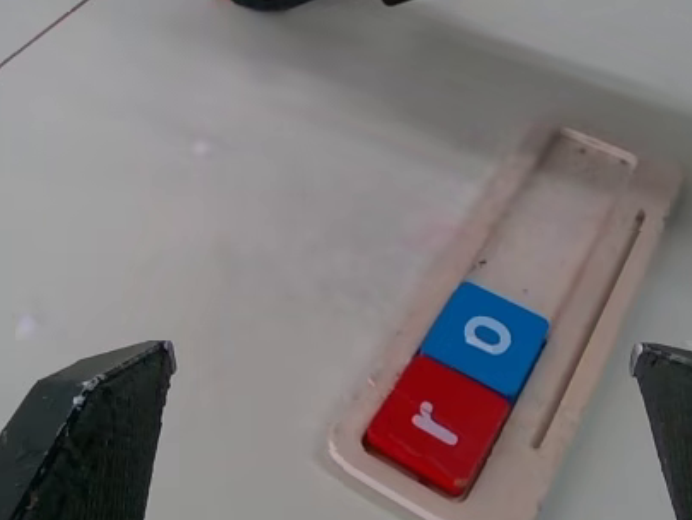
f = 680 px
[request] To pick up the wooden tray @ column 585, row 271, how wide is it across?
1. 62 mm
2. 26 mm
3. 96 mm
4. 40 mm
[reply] 1
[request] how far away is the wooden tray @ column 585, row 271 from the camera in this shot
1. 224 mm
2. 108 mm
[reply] 1
